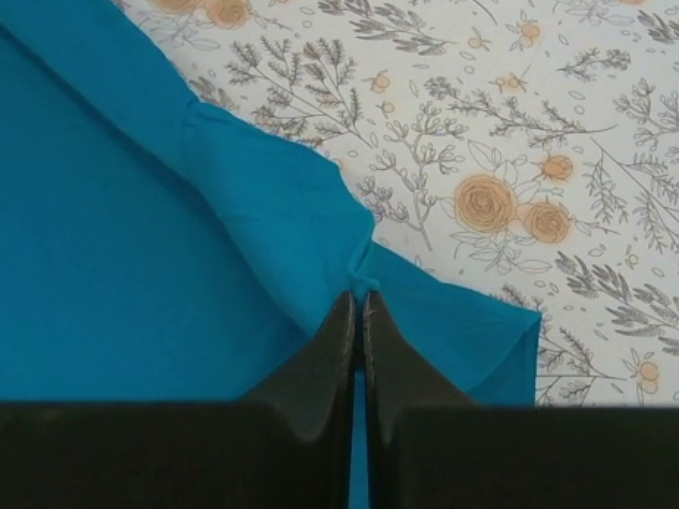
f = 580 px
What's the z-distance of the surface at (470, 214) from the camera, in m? about 0.355 m
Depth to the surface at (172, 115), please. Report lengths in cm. about 34.7 cm
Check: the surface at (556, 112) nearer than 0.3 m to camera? nope
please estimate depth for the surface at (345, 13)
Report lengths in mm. about 399 mm
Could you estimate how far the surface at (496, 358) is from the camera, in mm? about 290 mm
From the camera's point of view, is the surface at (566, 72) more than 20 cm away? yep
